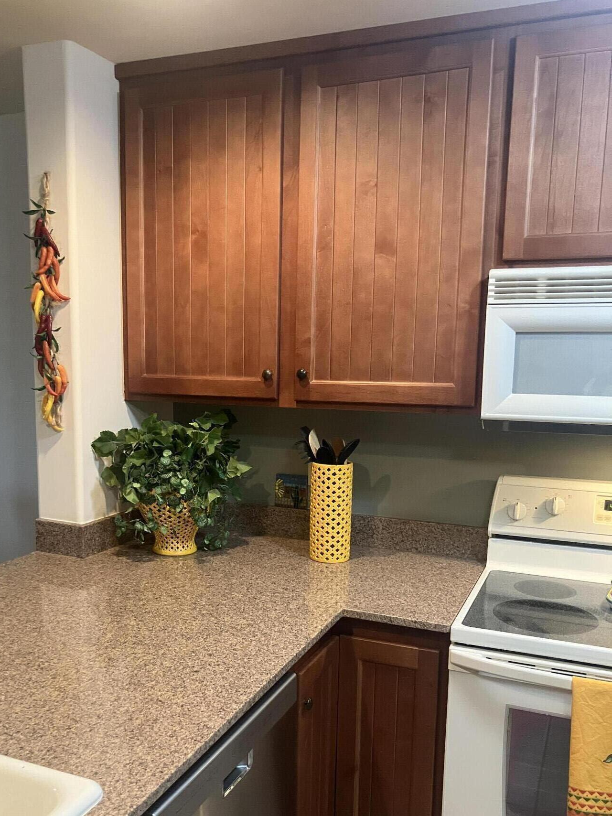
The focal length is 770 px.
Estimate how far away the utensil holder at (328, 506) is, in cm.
232.8
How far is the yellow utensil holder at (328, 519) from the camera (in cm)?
232.8
